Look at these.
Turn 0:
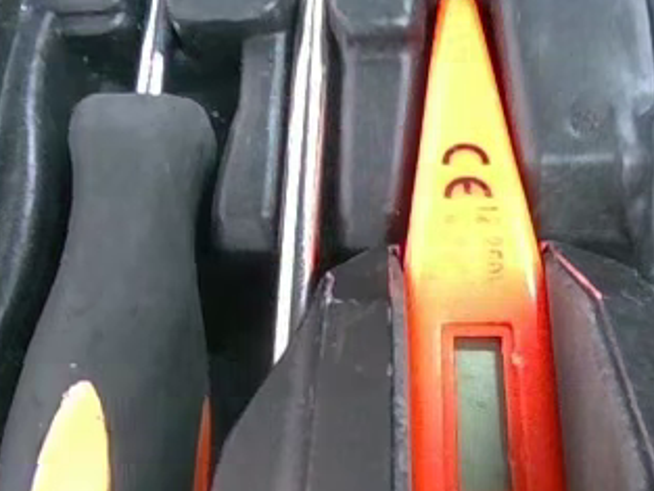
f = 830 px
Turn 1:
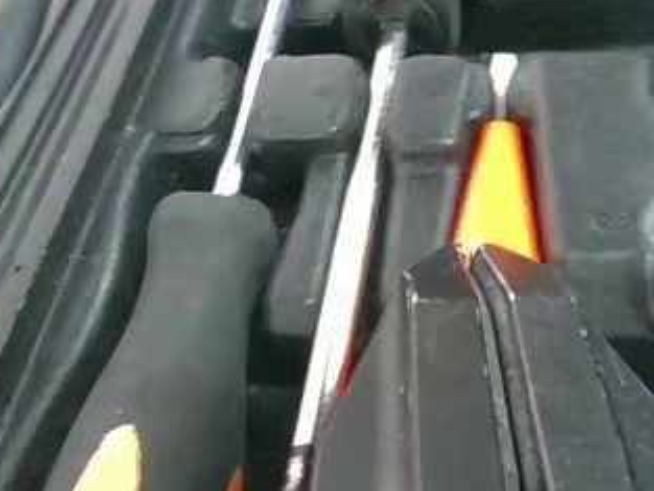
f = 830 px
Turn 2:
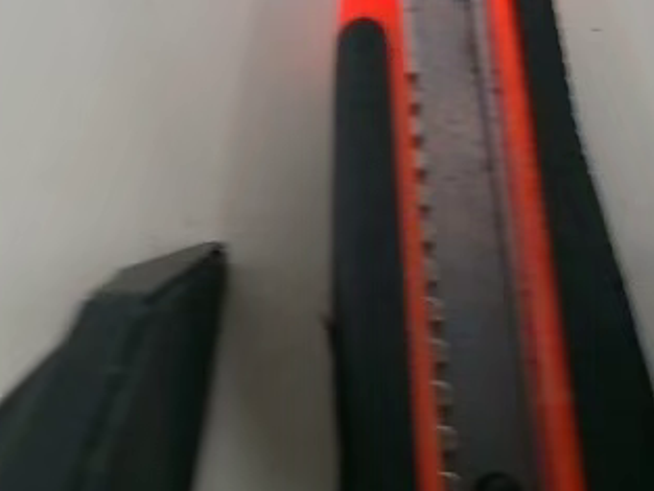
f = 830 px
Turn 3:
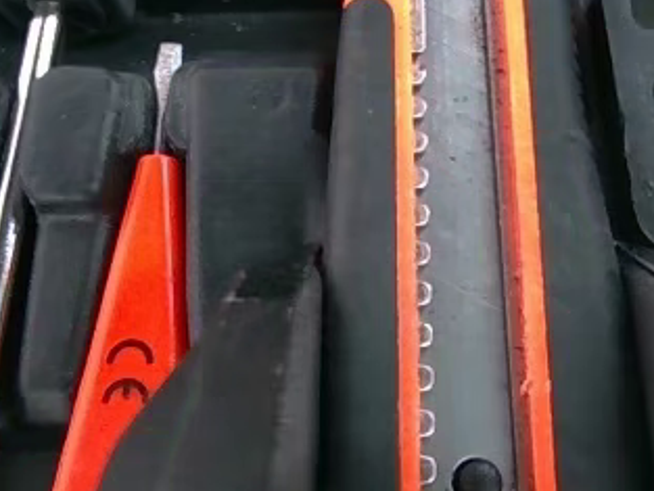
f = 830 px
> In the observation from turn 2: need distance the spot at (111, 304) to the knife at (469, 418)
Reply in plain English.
About 1.5 inches, straight-line.
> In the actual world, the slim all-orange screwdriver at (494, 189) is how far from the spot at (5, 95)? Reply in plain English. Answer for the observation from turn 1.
Straight line: 3.1 inches.
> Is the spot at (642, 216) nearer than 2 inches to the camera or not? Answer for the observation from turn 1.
No
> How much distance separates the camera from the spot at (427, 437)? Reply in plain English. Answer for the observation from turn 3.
That's 3.3 inches.
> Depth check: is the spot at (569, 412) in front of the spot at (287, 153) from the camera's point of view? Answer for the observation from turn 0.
Yes
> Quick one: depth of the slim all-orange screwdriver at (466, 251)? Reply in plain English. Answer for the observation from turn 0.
Roughly 3.6 inches.
